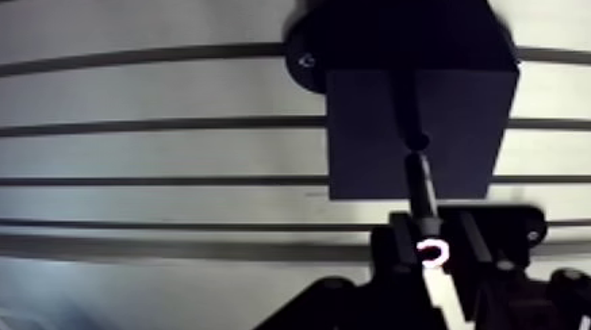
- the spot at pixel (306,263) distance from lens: 38.5 cm
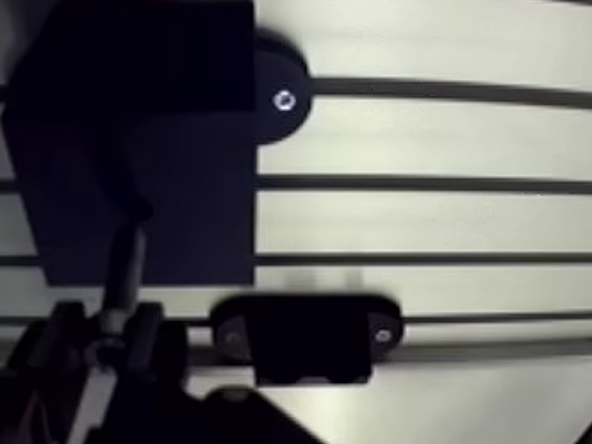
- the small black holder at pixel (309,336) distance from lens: 35.2 cm
